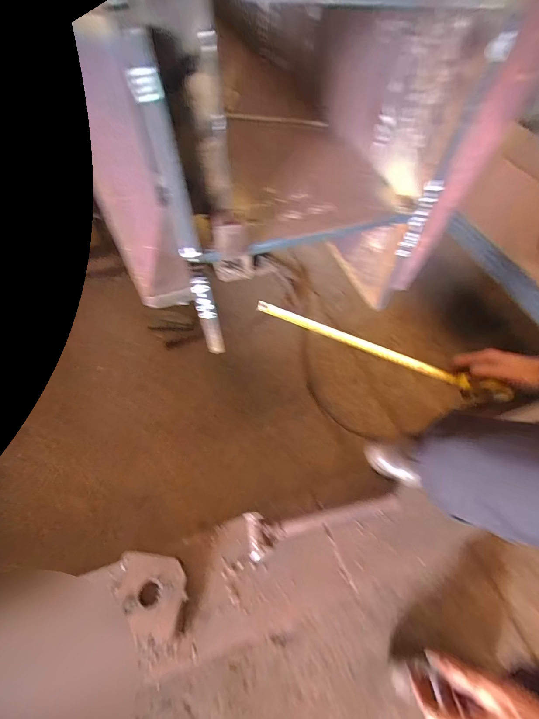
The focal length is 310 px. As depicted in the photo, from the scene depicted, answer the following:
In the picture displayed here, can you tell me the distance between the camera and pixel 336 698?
81.9 cm

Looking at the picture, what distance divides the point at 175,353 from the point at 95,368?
0.361 meters

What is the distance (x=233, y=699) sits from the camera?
0.792 metres

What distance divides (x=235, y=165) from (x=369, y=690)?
143.3 cm

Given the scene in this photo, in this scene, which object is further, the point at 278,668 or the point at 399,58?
the point at 278,668

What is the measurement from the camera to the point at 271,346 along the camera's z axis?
1373 millimetres

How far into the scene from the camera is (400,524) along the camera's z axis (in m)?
0.680

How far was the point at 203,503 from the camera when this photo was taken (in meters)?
1.015

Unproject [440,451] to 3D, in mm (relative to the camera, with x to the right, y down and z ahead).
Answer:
(187, 100, 340)

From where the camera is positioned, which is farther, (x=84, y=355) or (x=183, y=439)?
(x=84, y=355)

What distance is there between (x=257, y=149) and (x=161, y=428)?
3.233ft

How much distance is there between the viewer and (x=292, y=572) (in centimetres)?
94.0

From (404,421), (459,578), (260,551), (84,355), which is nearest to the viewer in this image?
(260,551)

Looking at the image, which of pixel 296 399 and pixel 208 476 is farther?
pixel 296 399

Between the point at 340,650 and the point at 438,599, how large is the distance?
33.1 cm

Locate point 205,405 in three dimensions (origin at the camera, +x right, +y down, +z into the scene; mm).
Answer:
(-262, 187, 1268)

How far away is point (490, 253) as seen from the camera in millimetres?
1077

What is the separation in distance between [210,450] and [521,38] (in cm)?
116.6

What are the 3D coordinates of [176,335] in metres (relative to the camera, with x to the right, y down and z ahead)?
(-0.433, -0.111, 1.445)

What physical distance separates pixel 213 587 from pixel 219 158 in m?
0.737

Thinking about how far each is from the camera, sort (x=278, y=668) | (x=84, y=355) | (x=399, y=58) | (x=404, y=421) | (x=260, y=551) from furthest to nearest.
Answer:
(x=84, y=355), (x=404, y=421), (x=278, y=668), (x=260, y=551), (x=399, y=58)

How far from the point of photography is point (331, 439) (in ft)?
3.902

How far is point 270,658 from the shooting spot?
834mm
